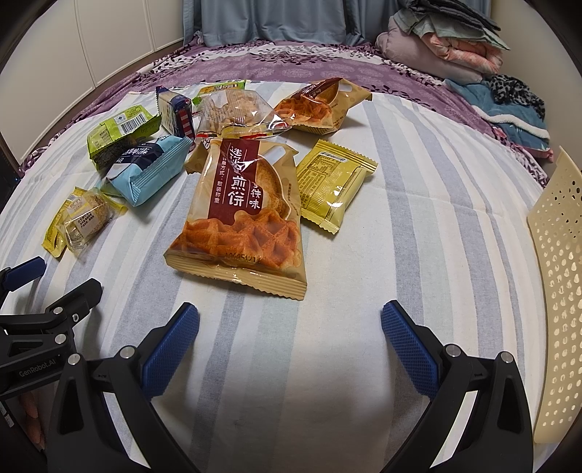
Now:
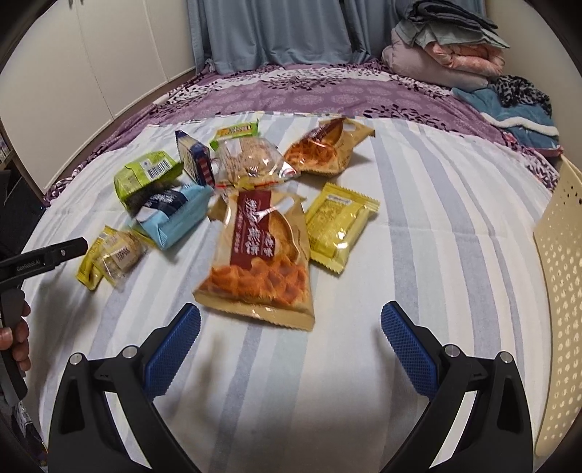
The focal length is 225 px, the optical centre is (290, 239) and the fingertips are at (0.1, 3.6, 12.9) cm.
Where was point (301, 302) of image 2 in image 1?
[291, 265]
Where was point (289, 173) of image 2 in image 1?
[279, 125]
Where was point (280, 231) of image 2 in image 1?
[268, 183]
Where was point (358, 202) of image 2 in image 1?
[353, 161]
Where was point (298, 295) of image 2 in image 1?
[288, 256]
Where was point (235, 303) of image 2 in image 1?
[213, 266]
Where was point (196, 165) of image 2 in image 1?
[176, 117]
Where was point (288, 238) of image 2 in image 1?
[277, 192]
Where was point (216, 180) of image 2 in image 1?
[197, 132]
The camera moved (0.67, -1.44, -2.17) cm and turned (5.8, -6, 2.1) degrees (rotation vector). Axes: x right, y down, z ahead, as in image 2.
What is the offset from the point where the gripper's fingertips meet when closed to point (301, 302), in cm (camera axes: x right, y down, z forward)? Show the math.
Same point in image 1: (291, 265)
Lens distortion: small
Without the rotation = (291, 265) rotated by (-5.8, 6, -2.1) degrees = (316, 288)
Shift in x = 316 - 301 = 15 px
Pixels from centre = 316 - 290 = 26 px
Depth = (focal length * move right - pixels from centre * move ahead) / shift = (225 * 0.67 - 26 * (-2.17)) / 15 = (150.75 - (-56.42)) / 15 = 207.17 / 15 = 13.8 cm
Right of the camera = (x - centre x) * depth / focal length = (301 - 290) * 13.8 / 225 = 0.7 cm
Down from the camera = (y - centre y) * depth / focal length = (302 - 239) * 13.8 / 225 = 3.9 cm
Offset = (right, down, depth) - fingertips = (0.7, 3.9, 13.8) - (0.1, 3.6, 12.9) = (0.6, 0.3, 0.9) cm
Would the fingertips close on that exact spot? maybe
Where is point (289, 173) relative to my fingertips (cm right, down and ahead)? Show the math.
Same point in image 1: (279, 125)
Lens distortion: too large to triangulate
Estimated depth: about 19.6 cm
Right of the camera: about -0.1 cm
Down from the camera: about -6.0 cm
Offset = (right, down, depth) - fingertips = (-0.1, -6.0, 19.6) - (0.1, 3.6, 12.9) = (-0.2, -9.6, 6.7) cm
Would the fingertips close on that exact spot? no
